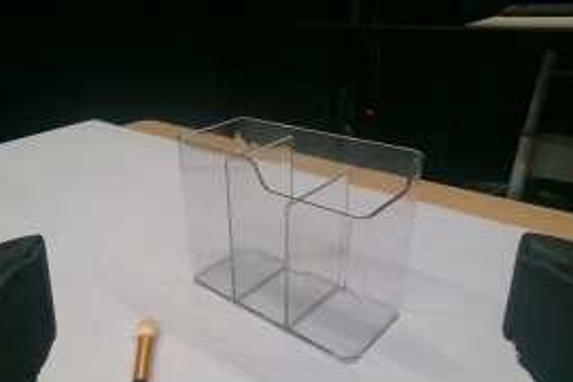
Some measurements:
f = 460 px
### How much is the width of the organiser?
about 135 millimeters

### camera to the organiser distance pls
about 233 millimeters

